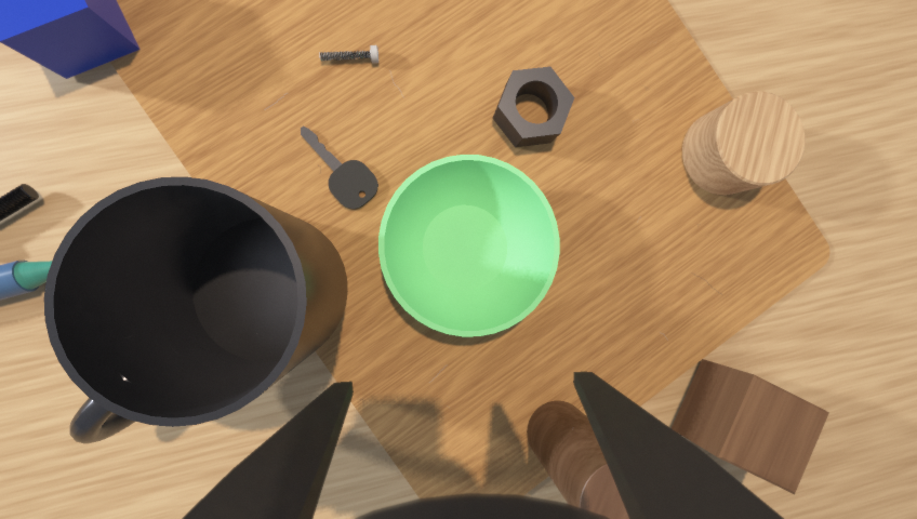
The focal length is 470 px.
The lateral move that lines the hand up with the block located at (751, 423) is 6.0 in right.
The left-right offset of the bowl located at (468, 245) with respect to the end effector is 0.3 in right.
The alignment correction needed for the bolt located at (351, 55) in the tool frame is 2.4 in left and 4.0 in up.
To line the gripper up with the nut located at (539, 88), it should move 1.9 in right and 3.3 in up.
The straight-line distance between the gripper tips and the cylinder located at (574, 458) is 4.2 in.
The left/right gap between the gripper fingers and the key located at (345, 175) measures 2.5 in left.
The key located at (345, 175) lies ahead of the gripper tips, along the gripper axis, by 6.2 in.
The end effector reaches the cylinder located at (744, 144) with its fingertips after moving 6.2 in right, 2.1 in up and 5.8 in forward.
